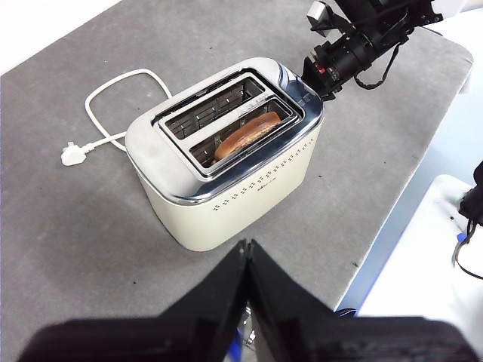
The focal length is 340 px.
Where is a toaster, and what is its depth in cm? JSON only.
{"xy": [205, 200], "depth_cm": 37.5}
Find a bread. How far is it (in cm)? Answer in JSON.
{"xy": [259, 126], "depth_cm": 41.3}
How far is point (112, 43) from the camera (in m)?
0.76
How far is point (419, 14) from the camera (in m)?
0.48
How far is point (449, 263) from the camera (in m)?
0.53
